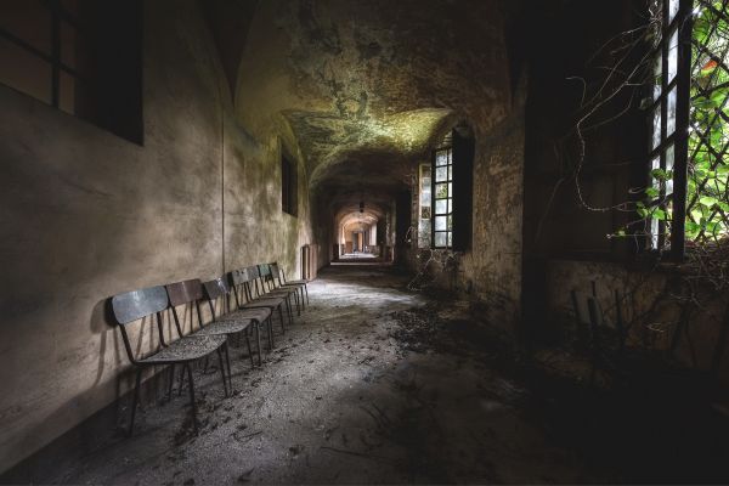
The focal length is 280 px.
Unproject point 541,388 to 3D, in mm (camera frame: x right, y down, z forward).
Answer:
(1569, 1289, 2477)

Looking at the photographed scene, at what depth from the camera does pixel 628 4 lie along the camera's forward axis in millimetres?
2547

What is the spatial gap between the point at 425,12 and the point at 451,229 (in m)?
3.53

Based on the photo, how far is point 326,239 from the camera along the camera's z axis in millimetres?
13812

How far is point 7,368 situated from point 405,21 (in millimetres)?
4822

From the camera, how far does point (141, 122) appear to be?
2.33 m

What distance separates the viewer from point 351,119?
6.27m

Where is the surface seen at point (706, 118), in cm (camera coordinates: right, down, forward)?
(210, -77, 171)

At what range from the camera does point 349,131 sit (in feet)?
22.8

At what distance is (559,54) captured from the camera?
3.28 metres

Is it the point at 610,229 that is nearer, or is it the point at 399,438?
the point at 399,438

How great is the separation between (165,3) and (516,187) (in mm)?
4272

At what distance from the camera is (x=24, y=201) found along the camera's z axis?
152cm

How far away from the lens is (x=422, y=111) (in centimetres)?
584

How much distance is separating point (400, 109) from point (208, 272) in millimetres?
4618

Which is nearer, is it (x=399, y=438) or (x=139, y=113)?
(x=399, y=438)

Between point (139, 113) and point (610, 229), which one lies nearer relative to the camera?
point (139, 113)

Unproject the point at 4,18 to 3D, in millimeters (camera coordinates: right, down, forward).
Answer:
(-2809, -1748, 2176)

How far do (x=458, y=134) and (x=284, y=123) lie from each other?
12.3ft

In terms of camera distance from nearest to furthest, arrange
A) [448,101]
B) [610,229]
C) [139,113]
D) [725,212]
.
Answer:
[725,212], [139,113], [610,229], [448,101]

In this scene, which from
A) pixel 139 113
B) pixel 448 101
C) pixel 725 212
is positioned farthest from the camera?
pixel 448 101

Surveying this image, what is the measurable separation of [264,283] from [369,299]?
229 cm

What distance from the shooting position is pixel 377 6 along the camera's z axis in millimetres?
3506
